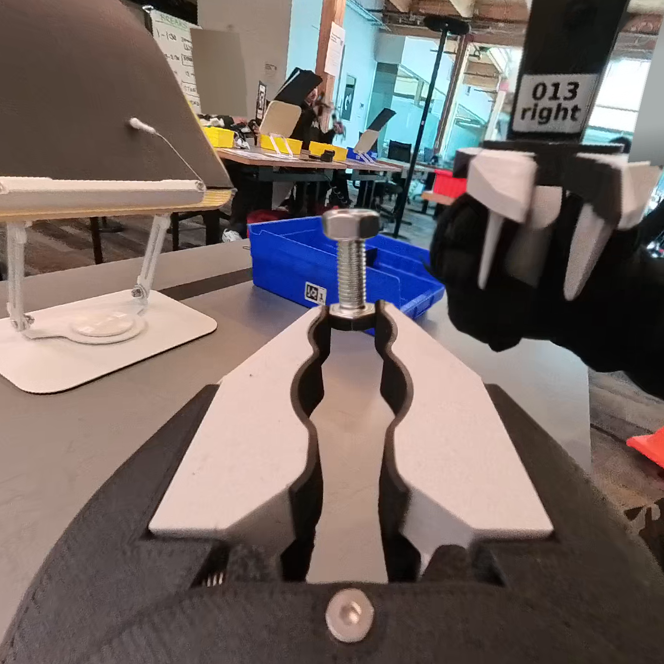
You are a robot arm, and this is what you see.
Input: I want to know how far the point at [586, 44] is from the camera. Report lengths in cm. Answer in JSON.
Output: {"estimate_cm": 20.0}
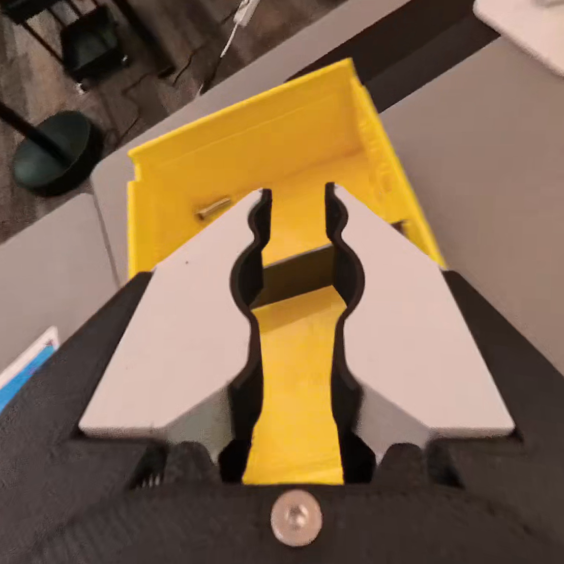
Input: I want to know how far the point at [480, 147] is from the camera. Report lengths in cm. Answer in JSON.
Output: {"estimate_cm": 35.8}
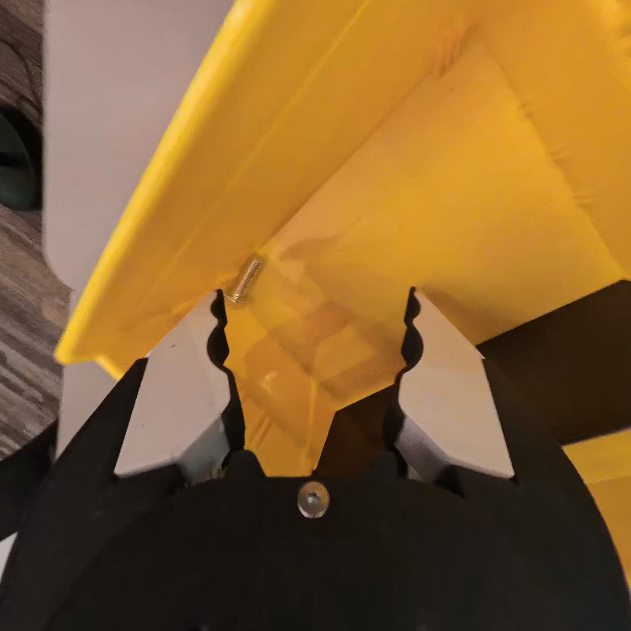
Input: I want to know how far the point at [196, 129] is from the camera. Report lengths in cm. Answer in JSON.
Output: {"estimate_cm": 6.2}
